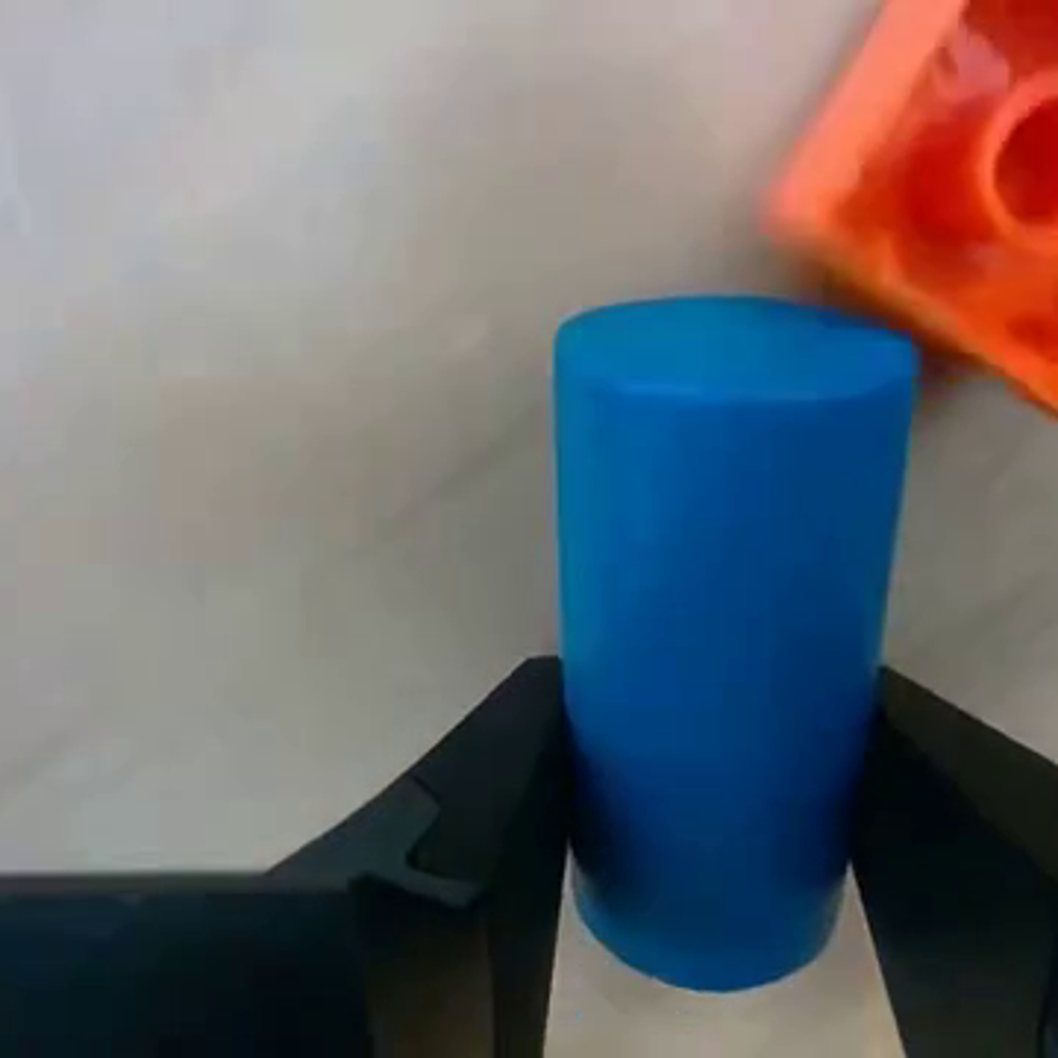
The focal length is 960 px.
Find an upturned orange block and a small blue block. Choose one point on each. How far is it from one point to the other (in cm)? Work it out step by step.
Upturned orange block: at (1053, 177), depth ≈ 7.9 cm
Small blue block: at (730, 589), depth ≈ 7.4 cm
Gap in the image plane ≈ 4.4 cm
Depth gap = 7.9 − 7.4 = 0.5 cm
Straight-line distance = √(gap in the image plane² + depth gap²) = √(4.4² + 0.5²) = 4.4 cm
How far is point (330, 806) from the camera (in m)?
0.12
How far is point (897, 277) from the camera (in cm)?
8.2
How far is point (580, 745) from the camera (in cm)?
8.8
